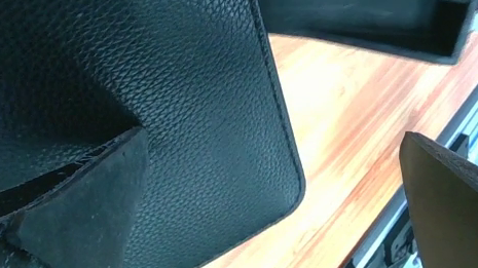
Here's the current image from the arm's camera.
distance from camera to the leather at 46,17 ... 12 cm
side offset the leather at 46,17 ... 6 cm to the left
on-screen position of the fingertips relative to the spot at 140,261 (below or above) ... above
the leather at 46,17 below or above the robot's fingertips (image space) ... above
